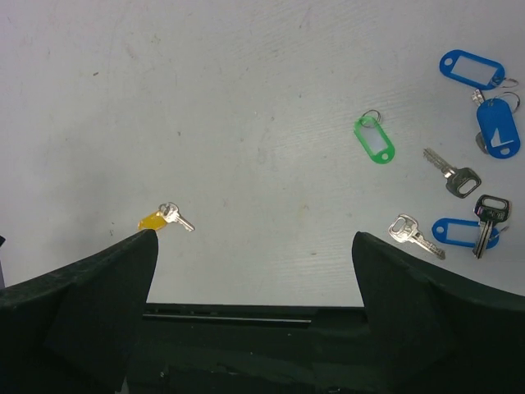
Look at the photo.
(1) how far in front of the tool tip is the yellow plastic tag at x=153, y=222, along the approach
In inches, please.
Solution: 6.8 in.
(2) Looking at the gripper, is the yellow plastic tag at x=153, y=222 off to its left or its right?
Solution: Left.
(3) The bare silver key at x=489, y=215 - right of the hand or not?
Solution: Yes.
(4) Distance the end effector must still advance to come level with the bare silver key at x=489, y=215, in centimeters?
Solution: 7.6 cm.
